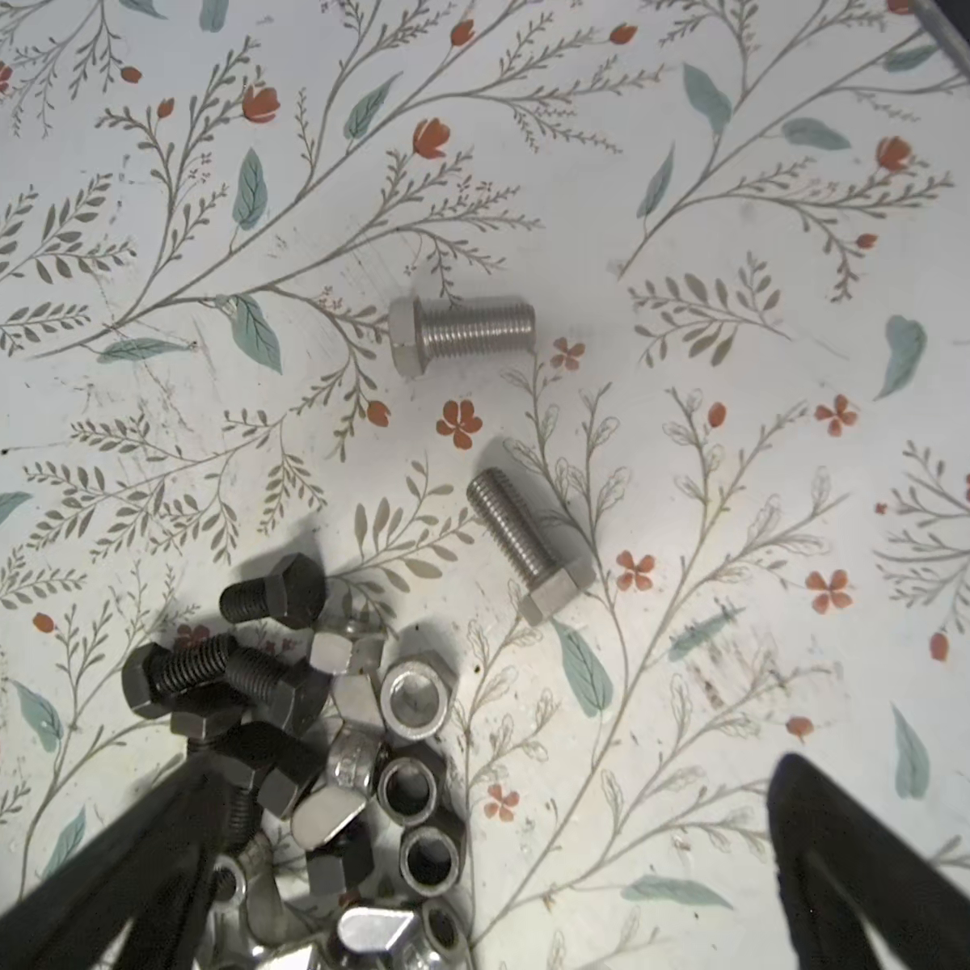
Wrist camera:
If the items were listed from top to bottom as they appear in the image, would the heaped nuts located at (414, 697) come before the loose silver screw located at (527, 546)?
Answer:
No
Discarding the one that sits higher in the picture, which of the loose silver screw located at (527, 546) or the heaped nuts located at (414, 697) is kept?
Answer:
The heaped nuts
